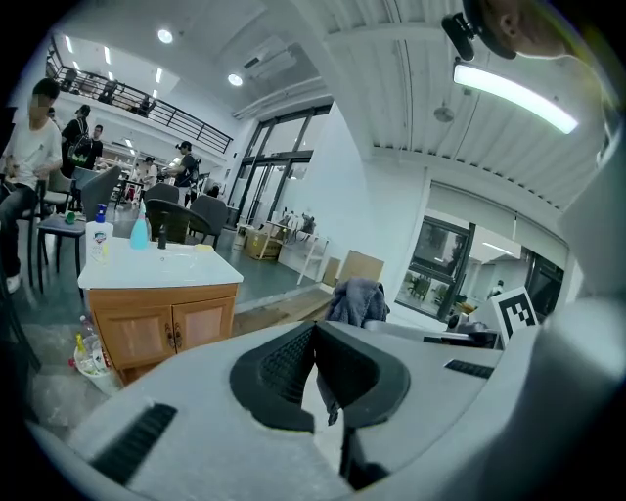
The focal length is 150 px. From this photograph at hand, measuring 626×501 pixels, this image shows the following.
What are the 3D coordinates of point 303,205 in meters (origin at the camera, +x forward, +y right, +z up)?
(3.076, -0.225, 0.888)

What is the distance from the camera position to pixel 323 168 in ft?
9.65

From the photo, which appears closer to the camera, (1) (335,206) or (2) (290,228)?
(2) (290,228)

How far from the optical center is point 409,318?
2063 mm

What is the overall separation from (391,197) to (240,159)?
5.45m

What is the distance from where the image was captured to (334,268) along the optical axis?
2609 millimetres

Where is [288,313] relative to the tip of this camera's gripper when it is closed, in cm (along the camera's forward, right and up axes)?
(136.3, -28.5, -64.6)

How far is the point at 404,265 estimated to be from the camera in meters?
2.11

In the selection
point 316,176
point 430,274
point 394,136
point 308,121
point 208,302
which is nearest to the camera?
point 208,302

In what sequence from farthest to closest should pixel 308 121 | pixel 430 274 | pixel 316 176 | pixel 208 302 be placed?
pixel 308 121, pixel 316 176, pixel 430 274, pixel 208 302

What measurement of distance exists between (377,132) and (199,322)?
10.057ft

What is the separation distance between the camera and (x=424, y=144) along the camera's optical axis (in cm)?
174.5

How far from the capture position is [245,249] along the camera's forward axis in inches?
107.40

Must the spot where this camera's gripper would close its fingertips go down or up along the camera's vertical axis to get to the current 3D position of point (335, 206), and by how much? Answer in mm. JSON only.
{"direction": "up", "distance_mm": 825}

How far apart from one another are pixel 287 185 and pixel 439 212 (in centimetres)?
357.2

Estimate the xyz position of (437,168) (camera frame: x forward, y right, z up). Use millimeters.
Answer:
(1853, 2044, 1307)

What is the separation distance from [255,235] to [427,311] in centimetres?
336.7

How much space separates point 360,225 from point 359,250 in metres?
0.45

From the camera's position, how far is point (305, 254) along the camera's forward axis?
101.50 inches

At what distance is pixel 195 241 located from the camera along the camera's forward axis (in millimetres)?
1076

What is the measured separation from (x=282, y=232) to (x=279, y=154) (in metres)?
2.75

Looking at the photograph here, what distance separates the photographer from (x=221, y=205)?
58.78 inches

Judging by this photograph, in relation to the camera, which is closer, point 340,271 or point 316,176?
point 340,271

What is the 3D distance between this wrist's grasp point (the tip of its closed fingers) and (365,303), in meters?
0.06

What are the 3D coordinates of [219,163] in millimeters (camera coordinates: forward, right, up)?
(4831, -3761, 3331)

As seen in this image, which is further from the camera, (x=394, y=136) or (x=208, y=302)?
(x=394, y=136)

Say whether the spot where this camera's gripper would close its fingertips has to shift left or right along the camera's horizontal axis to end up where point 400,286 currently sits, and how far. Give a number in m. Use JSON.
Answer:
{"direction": "right", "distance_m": 1.351}
